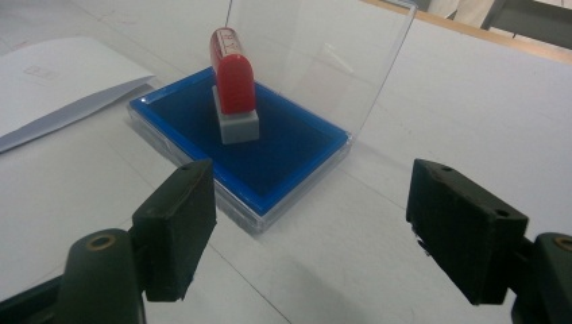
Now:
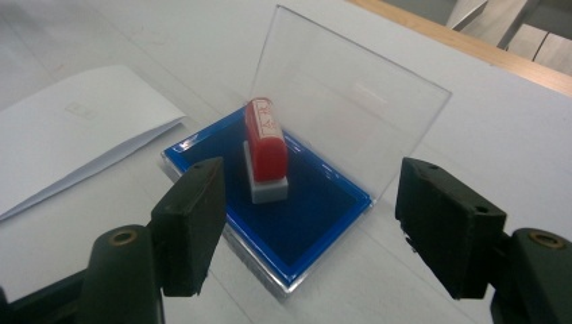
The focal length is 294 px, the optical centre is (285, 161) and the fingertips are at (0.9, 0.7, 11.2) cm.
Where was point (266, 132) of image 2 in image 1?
[229, 51]
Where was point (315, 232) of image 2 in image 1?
[288, 166]
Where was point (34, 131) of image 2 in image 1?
out of view
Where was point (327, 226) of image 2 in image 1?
[301, 160]
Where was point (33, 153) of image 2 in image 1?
out of view
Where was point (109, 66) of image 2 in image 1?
[75, 37]
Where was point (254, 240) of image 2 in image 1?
[224, 177]
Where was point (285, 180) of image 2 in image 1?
[255, 114]
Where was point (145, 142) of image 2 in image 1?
[110, 100]
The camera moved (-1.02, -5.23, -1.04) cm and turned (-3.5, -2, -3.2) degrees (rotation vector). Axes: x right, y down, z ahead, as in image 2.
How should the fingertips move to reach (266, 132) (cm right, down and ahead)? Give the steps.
In image 1: (229, 51)
Lens distortion: small
With the camera's turn undone = (229, 51) rotated by (3.5, 2, 3.2) degrees = (245, 28)
Shift in y = 28 - 132 = -104 px
Pixels from centre = 28 - 161 = -133 px
Depth = (focal length · move down - pixels from centre · move ahead) / shift = (294 · (-5.23) - (-133) · (-1.04)) / (-104) = (-1537.62 - 138.32) / (-104) = -1675.94 / (-104) = 16.1 cm
Right of the camera = (x - centre x) · depth / focal length = (266 - 285) · 16.1 / 294 = -1.0 cm
Down from the camera = (y - centre y) · depth / focal length = (132 - 161) · 16.1 / 294 = -1.6 cm
Offset = (right, down, depth) - fingertips = (-1.0, -1.6, 16.1) - (0.9, 0.7, 11.2) = (-1.9, -2.3, 4.9) cm
Between the fingers? no
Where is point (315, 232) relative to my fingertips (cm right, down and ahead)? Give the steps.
In image 1: (288, 166)
Lens distortion: small
With the camera's turn undone = (288, 166) rotated by (3.5, 2, 3.2) degrees = (298, 148)
Shift in y = 148 - 232 = -84 px
Pixels from centre = 148 - 161 = -13 px
Depth = (focal length · move down - pixels from centre · move ahead) / shift = (294 · (-5.23) - (-13) · (-1.04)) / (-84) = (-1537.62 - 13.52) / (-84) = -1551.14 / (-84) = 18.5 cm
Right of the camera = (x - centre x) · depth / focal length = (315 - 285) · 18.5 / 294 = 1.9 cm
Down from the camera = (y - centre y) · depth / focal length = (232 - 161) · 18.5 / 294 = 4.5 cm
Offset = (right, down, depth) - fingertips = (1.9, 4.5, 18.5) - (0.9, 0.7, 11.2) = (1.0, 3.8, 7.3) cm
Between the fingers? no
